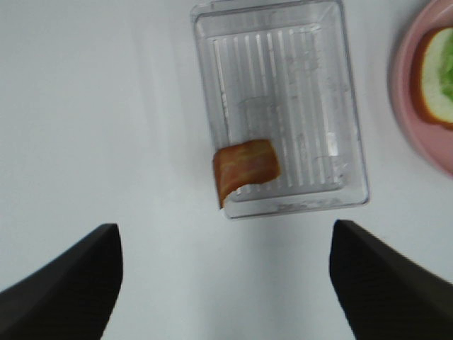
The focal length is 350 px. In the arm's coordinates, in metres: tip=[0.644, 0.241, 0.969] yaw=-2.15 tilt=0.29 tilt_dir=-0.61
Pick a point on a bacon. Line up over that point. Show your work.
Bacon: pixel (249, 162)
Going straight down, the gripper lands at: (218, 170)
Gap right in the image ≈ 0.031 m
Gap up in the image ≈ 0.005 m
Image right, in the arm's axes = (cos(yaw), sin(yaw)) = (cos(-2.15), sin(-2.15)) = (-0.547, -0.837)
Image up, in the arm's axes = (-sin(yaw), cos(yaw)) = (0.837, -0.547)
Move = gap right × image right + gap up × image up = 0.031 × (-0.547, -0.837) + 0.005 × (0.837, -0.547) = (-0.013, -0.029) m
New position = tip + move = (0.644, 0.241) + (-0.013, -0.029) = (0.631, 0.212) m
Distance to move = √((-0.013)² + (-0.029)²) = 0.032 m
Already lined up (within 0.02 m)? 0.032 ≥ 0.02, so no
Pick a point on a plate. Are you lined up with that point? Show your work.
Plate: pixel (433, 141)
Going straight down, the gripper lands at: (218, 170)
Gap right in the image ≈ 0.215 m
Gap up in the image ≈ 0.029 m
Image right, in the arm's axes = (cos(yaw), sin(yaw)) = (cos(-2.15), sin(-2.15)) = (-0.547, -0.837)
Image up, in the arm's axes = (-sin(yaw), cos(yaw)) = (0.837, -0.547)
Move = gap right × image right + gap up × image up = 0.215 × (-0.547, -0.837) + 0.029 × (0.837, -0.547) = (-0.093, -0.196) m
New position = tip + move = (0.644, 0.241) + (-0.093, -0.196) = (0.551, 0.045) m
Distance to move = √((-0.093)² + (-0.196)²) = 0.217 m
Lined up (within 0.02 m)? 0.217 ≥ 0.02, so no
